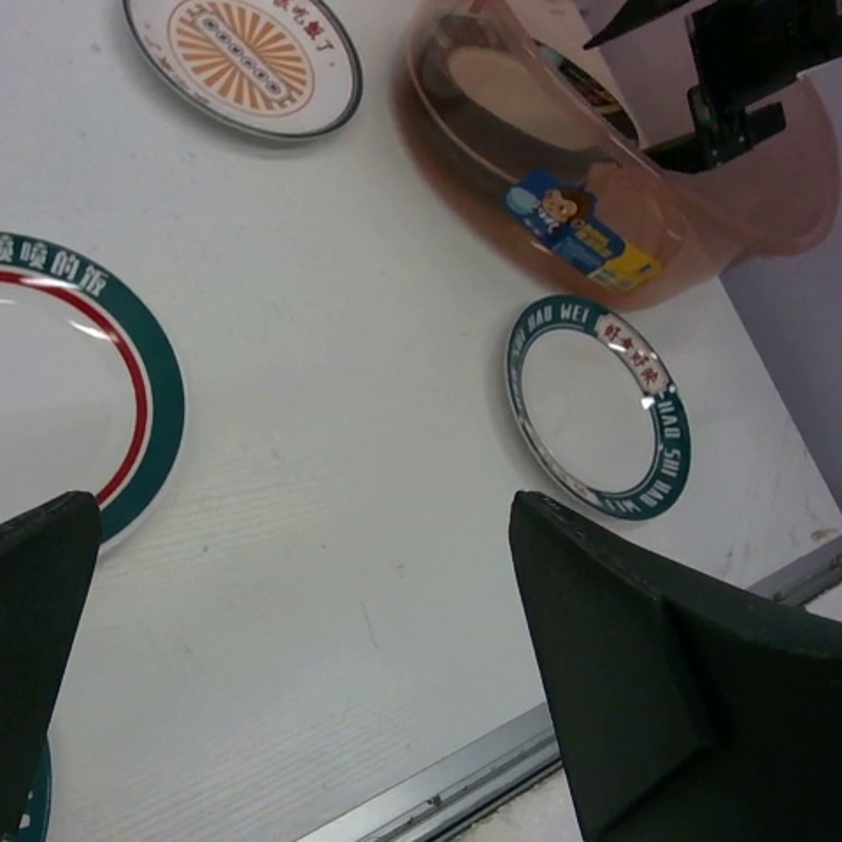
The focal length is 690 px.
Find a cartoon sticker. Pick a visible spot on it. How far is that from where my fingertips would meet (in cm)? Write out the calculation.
Where the fingertips would meet: at (302, 506), depth ~ 14.9 cm
Cartoon sticker: at (574, 227), depth ~ 53.7 cm
Ahead = object depth - fingertip depth = 53.7 - 14.9 = 38.8 cm
Right of the fingertips ~ 19.8 cm
Down from the fingertips ~ -17.6 cm
Straight-line distance = sqrt(ahead**2 + right**2 + down**2) = sqrt(38.8**2 + 19.8**2 + (-17.6)**2) = 47.0 cm
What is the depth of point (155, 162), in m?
0.473
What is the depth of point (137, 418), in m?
0.393
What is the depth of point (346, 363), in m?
0.484
